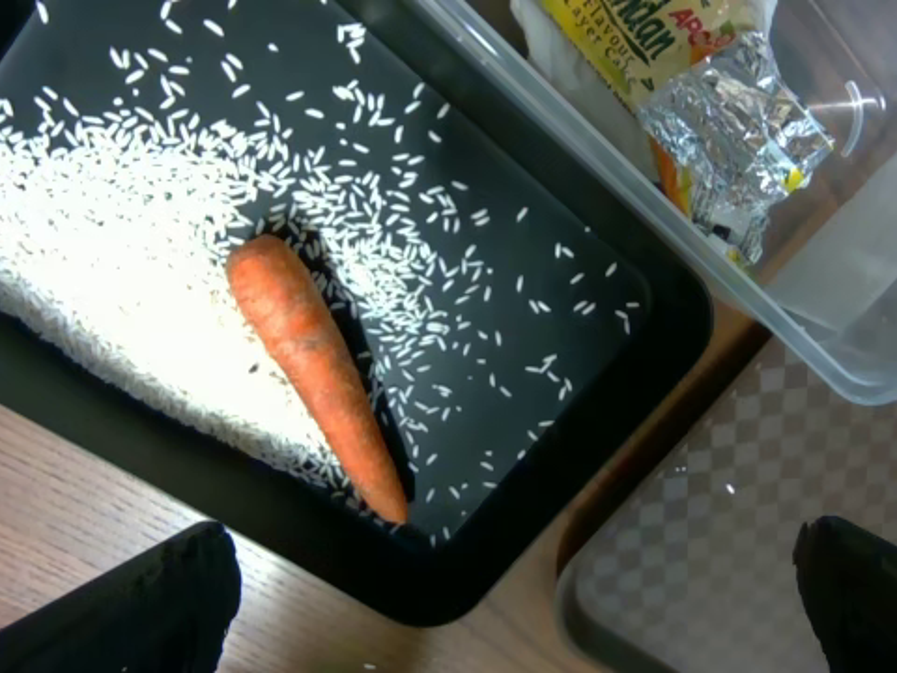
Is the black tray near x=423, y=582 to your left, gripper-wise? yes
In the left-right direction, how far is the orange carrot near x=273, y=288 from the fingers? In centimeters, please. 8.5 cm to the left
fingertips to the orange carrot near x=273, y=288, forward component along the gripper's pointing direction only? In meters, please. 0.133 m
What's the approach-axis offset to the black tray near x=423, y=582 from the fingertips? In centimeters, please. 13.3 cm
